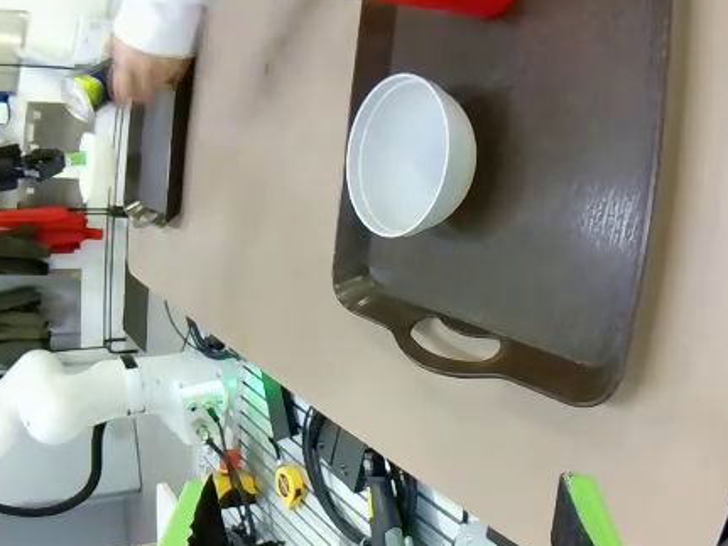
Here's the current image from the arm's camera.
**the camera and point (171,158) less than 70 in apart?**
Yep.

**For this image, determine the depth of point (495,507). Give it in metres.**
0.412 m.

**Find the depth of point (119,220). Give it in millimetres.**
4359 mm.

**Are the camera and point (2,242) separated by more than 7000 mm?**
Nope.

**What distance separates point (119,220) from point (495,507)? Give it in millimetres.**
4436 mm.

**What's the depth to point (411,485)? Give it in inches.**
27.8 in.

